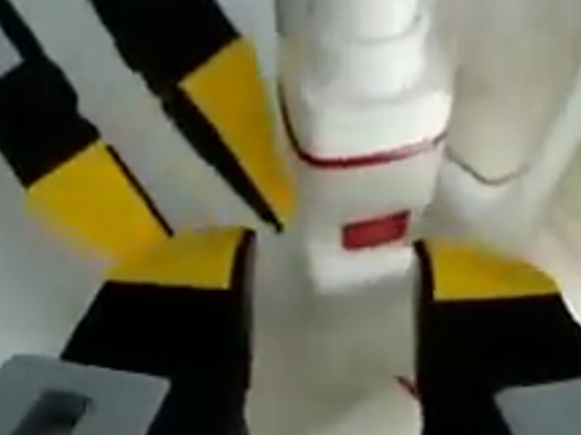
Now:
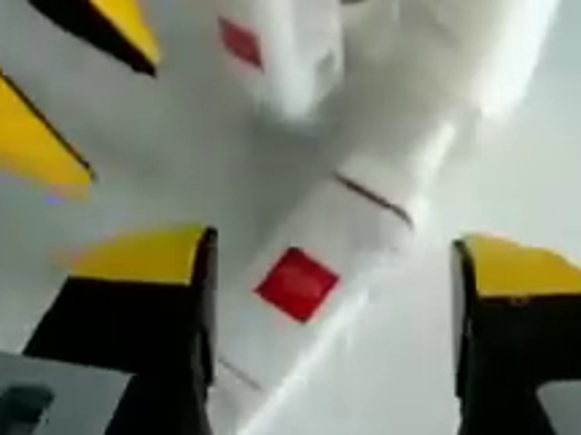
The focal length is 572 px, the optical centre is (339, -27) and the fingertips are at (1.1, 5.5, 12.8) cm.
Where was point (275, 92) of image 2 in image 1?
[343, 280]
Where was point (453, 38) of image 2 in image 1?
out of view
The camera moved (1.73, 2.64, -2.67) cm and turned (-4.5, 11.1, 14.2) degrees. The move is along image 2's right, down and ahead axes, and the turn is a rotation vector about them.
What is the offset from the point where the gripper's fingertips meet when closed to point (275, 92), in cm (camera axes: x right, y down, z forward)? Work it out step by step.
Match in image 1: (343, 280)
Lens distortion: too large to triangulate
Depth by eye ~ 15.2 cm
Right of the camera = (x - centre x) * depth / focal length = (275 - 339) * 15.2 / 572 = -1.7 cm
Down from the camera = (y - centre y) * depth / focal length = (92 - (-27)) * 15.2 / 572 = 3.2 cm
From the fingertips = (right, down, depth) - fingertips = (-1.7, 3.2, 15.2) - (1.1, 5.5, 12.8) = (-2.8, -2.3, 2.4) cm
Would closing now pinch that exact spot? no
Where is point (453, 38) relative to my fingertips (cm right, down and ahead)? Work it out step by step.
Match in image 1: out of view, so can't triangulate
Depth by eye ~ 14.5 cm
Right of the camera = (x - centre x) * depth / focal length = (453 - 339) * 14.5 / 572 = 2.9 cm
Down from the camera = (y - centre y) * depth / focal length = (38 - (-27)) * 14.5 / 572 = 1.6 cm
From the fingertips = (right, down, depth) - fingertips = (2.9, 1.6, 14.5) - (1.1, 5.5, 12.8) = (1.8, -3.9, 1.7) cm
Would closing now pinch that exact spot? no
